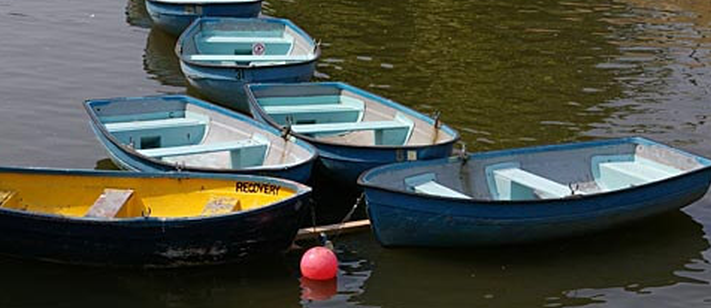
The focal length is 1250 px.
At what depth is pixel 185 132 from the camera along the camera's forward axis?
782 inches

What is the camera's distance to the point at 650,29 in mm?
31663

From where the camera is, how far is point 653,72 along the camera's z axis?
2735 cm

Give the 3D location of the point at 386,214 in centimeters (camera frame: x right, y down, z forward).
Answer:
(40, 79, 1631)

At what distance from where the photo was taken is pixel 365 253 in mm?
16873

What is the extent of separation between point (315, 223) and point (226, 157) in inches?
71.7

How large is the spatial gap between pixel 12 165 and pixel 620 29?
674 inches

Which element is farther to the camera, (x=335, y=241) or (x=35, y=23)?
(x=35, y=23)

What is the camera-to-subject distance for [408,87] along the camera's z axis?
25.5 m

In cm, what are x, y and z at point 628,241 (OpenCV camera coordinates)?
(387, 124, 1783)

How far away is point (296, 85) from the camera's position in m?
21.4

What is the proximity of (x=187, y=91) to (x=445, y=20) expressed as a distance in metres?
9.35

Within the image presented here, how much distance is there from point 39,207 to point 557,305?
690 cm

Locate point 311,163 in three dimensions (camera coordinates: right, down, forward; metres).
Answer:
(-0.61, 0.13, 17.30)

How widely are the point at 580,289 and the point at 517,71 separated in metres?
11.4

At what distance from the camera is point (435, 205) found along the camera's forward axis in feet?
52.8

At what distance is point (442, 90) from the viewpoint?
2542 centimetres

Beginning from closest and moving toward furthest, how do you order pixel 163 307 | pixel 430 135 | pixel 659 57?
pixel 163 307 < pixel 430 135 < pixel 659 57

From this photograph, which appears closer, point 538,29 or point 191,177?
point 191,177

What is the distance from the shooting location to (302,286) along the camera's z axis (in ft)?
51.8

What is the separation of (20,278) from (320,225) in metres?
4.43

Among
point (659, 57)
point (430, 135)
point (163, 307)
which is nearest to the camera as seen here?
point (163, 307)

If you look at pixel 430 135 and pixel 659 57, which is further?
pixel 659 57
